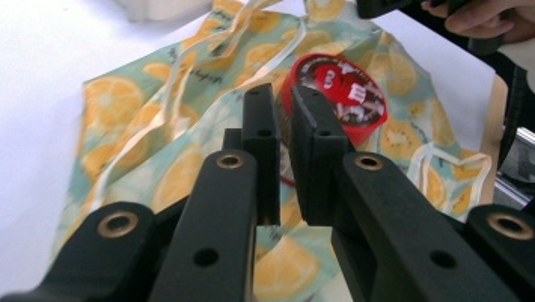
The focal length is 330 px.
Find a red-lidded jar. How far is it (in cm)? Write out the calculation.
Location: (339, 95)
Opposite edges: (288, 75), (387, 117)
Apparent size = √((387 - 288)² + (117 - 75)²) = 108 px
Real size ≈ 6.4 cm
Distance from the camera = focal length · real size / apparent size = 330 · 6.4 / 108 = 19.6 cm
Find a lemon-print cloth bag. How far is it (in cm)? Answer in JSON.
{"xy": [136, 121], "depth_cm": 18.7}
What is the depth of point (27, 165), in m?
0.194
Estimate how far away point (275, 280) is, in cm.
15.7
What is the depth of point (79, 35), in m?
0.270
